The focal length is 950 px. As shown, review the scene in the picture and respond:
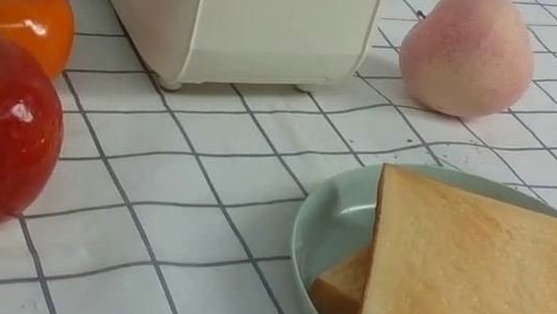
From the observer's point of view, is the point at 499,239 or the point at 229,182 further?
the point at 229,182

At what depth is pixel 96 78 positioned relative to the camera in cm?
53.0

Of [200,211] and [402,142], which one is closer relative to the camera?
[200,211]

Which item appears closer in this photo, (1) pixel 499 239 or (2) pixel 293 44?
(1) pixel 499 239

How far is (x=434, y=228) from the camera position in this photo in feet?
1.411

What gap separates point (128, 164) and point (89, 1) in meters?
0.170

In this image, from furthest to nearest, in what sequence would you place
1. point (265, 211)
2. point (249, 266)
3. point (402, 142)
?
point (402, 142)
point (265, 211)
point (249, 266)

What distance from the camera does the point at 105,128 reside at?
49.0 cm

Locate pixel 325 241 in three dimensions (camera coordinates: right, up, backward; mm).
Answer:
(22, -41, -455)

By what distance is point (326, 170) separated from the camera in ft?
1.700

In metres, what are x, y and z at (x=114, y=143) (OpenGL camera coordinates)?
(-0.083, 0.007, -0.481)

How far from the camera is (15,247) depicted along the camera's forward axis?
0.399 metres

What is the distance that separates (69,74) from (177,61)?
6.5 centimetres

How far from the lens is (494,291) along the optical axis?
1.319 ft

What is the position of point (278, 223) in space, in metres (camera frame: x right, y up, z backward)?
(0.000, -0.033, -0.466)

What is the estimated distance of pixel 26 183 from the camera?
0.383 meters

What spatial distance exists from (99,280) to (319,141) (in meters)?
0.187

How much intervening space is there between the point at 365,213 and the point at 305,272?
6.4cm

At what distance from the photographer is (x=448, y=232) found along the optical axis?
431mm

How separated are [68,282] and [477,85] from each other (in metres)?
0.290

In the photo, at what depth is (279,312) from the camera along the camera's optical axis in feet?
1.354

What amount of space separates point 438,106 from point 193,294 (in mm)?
250

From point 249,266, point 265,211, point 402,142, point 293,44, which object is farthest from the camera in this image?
point 402,142
